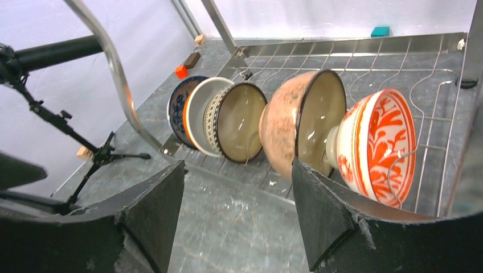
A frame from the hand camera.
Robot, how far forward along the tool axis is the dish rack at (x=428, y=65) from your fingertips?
9.8 inches
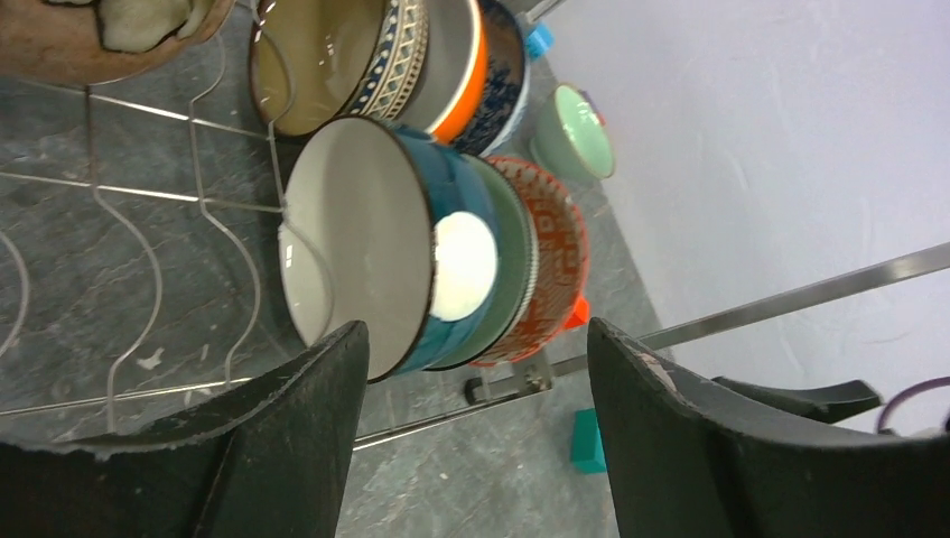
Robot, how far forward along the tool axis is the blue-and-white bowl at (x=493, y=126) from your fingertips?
6.2 inches
